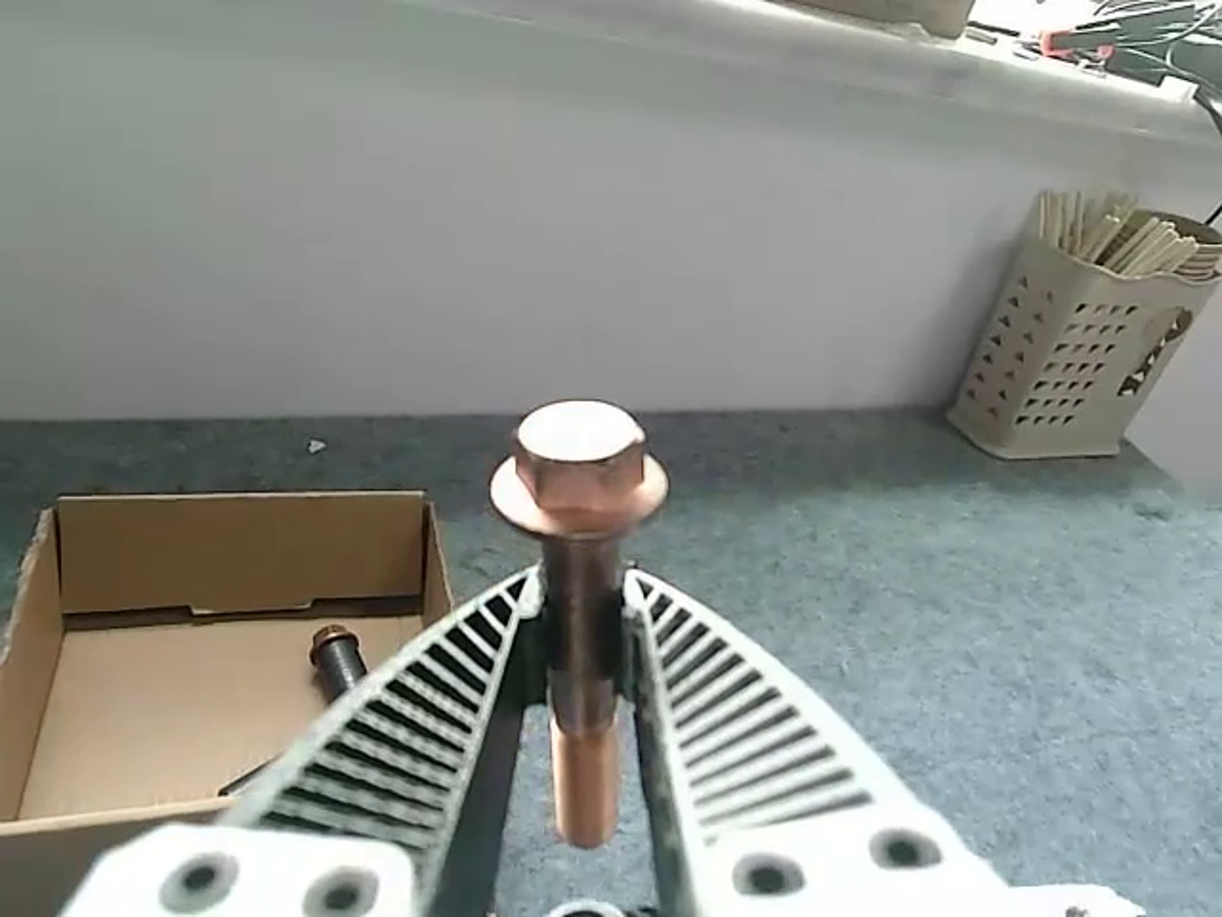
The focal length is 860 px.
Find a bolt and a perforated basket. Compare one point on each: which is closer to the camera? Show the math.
Bolt: pixel (581, 574), depth ≈ 11.5 cm
Perforated basket: pixel (1089, 323), depth ≈ 61.1 cm
Depths: 11.5 < 61.1
Closer to the camera: bolt
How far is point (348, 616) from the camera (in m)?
0.398
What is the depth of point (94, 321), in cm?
45.1
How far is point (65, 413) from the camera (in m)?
0.473
